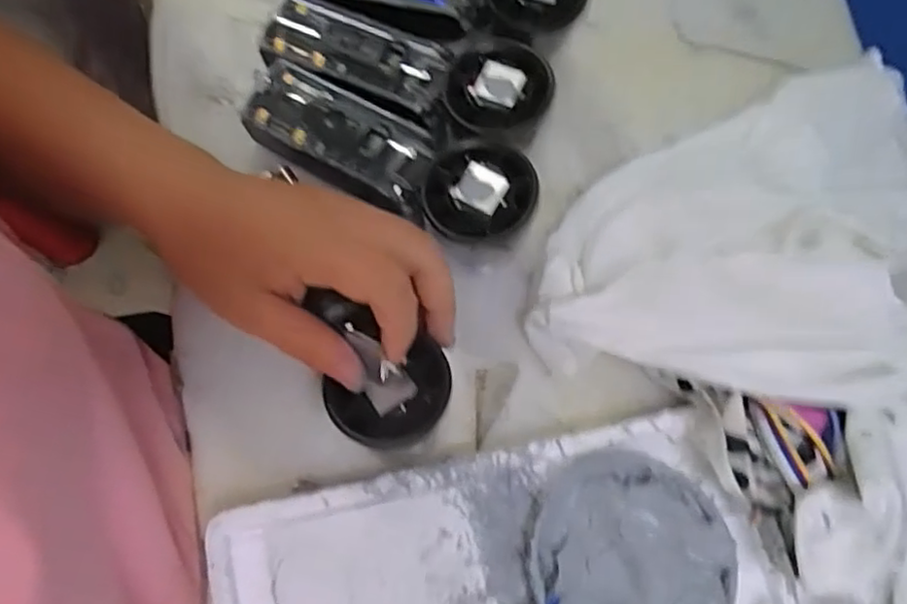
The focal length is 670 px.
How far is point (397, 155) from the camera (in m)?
0.34
